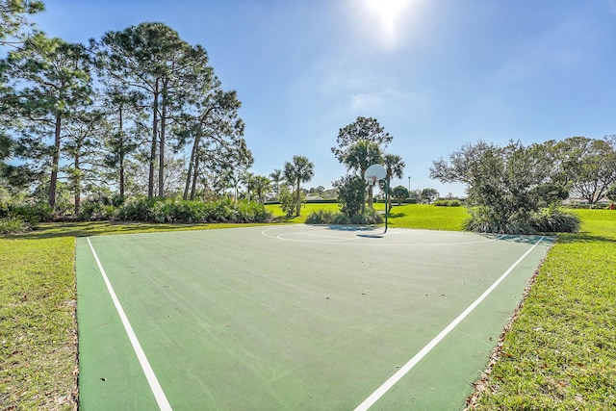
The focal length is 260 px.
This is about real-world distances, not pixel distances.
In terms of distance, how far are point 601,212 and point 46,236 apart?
37.0 metres

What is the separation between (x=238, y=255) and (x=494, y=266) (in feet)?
19.1

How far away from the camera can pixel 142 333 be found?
2.64 m

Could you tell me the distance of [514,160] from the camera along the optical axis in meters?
11.9

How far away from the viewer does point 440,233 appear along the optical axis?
39.4ft

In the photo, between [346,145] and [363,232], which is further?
[346,145]

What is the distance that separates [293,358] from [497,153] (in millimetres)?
14943

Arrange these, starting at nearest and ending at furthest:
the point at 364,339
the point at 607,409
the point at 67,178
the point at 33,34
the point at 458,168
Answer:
the point at 607,409 < the point at 364,339 < the point at 33,34 < the point at 67,178 < the point at 458,168

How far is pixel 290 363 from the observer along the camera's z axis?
2.10 m

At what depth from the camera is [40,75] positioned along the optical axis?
16.2m

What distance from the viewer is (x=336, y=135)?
30.0 m

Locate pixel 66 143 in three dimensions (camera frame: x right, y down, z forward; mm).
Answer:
(-17384, -4441, 18562)

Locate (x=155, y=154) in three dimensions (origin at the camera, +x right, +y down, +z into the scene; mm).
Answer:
(-12055, -4031, 20344)

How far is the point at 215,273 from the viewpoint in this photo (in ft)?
15.8

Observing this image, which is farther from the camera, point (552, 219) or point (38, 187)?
point (38, 187)

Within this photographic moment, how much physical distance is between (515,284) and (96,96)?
2619 cm

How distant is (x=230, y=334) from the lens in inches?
102

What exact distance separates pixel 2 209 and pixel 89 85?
327 inches

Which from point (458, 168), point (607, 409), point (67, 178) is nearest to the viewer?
point (607, 409)

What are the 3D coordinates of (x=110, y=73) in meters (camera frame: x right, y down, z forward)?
(-14.55, -9.70, 18.94)

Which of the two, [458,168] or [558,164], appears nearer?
[558,164]

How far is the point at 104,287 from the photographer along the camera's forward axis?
4145 mm

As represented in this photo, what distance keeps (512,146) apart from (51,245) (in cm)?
1906
